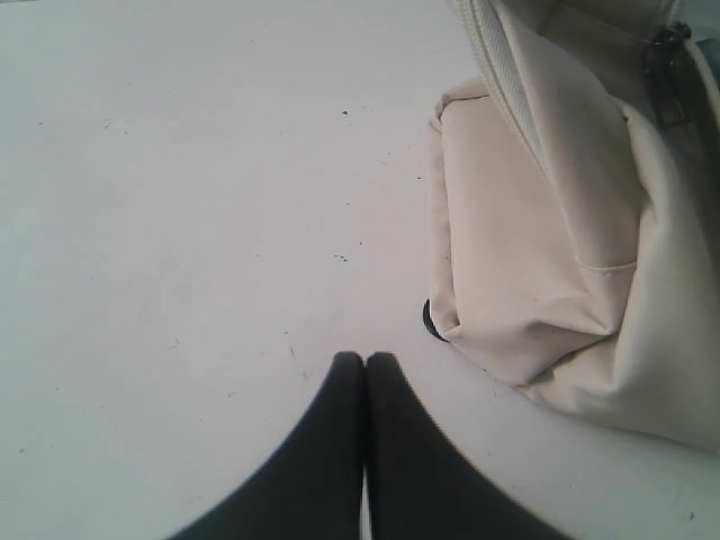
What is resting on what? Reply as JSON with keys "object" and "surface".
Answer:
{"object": "beige fabric bag", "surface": "white tabletop"}
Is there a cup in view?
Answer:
No, there is no cup in view.
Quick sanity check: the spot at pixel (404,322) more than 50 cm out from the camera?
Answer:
no
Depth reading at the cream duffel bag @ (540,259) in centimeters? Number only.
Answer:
27.2
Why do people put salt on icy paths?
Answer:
Salt lowers the freezing point of water, so it helps the ice melt.
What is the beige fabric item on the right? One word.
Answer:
Bag
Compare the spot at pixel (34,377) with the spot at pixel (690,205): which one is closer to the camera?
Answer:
spot at pixel (690,205)
